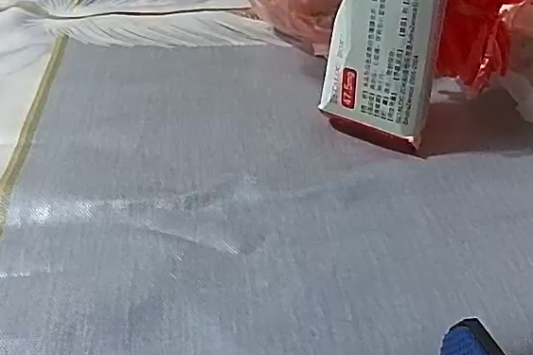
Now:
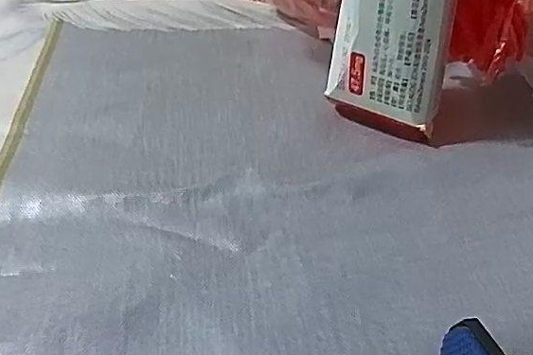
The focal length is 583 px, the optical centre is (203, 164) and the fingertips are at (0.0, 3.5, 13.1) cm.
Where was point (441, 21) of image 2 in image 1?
[428, 38]
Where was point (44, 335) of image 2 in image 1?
[53, 331]
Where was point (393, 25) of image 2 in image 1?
[383, 42]
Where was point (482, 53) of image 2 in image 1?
[467, 69]
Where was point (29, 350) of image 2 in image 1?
[40, 344]
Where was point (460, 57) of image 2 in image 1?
[447, 72]
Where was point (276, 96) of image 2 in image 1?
[272, 108]
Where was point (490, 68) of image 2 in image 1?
[475, 83]
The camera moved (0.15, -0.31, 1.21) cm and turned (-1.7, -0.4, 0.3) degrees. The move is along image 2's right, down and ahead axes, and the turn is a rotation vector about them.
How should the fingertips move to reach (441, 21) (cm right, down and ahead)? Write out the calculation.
Same point in image 1: (428, 38)
Lens distortion: too large to triangulate
Depth: about 17.9 cm
Right of the camera: about 7.9 cm
Down from the camera: about -4.8 cm
From the fingertips = (right, down, depth) - fingertips = (7.9, -4.8, 17.9) - (0.0, 3.5, 13.1) = (7.9, -8.3, 4.8) cm
Would closing now pinch that exact spot? no
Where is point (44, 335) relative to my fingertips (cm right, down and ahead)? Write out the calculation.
Same point in image 1: (53, 331)
Lens distortion: significant, but it mostly cancels in the depth
Corrected for the turn = (53, 331) rotated by (1.7, 0.4, -0.3) degrees = (59, 313)
Parallax in y = 313 - 335 = -22 px
Pixels from centre = 313 - 164 = 149 px
Depth = (focal length * move down - pixels from centre * move ahead) / parallax = (583 * (-0.31) - 149 * 1.21) / (-22) = (-180.73 - 180.29) / (-22) = -361.02 / (-22) = 16.4 cm
Right of the camera: about -4.8 cm
Down from the camera: about 5.1 cm
From the fingertips = (right, down, depth) - fingertips = (-4.8, 5.1, 16.4) - (0.0, 3.5, 13.1) = (-4.8, 1.6, 3.3) cm
Would closing now pinch that exact spot? no
